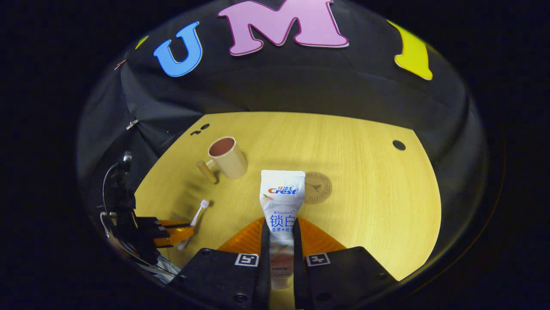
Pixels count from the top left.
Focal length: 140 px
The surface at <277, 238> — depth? 11.0 cm
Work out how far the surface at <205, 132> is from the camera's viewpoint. 57.9 cm
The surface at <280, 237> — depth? 11.1 cm
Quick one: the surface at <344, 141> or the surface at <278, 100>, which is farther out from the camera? The surface at <278, 100>
